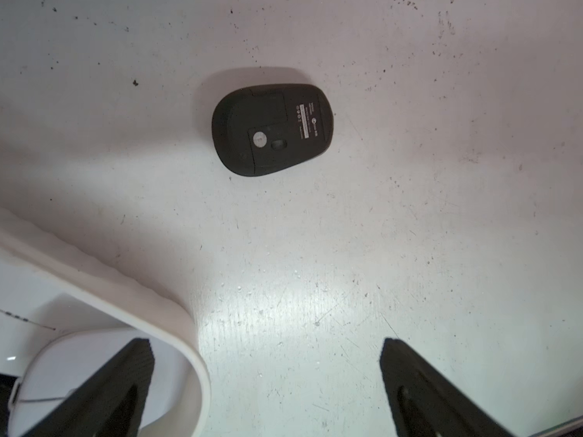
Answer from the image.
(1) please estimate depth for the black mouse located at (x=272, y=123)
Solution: roughly 18.6 cm
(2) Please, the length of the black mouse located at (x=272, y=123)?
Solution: roughly 9.2 cm
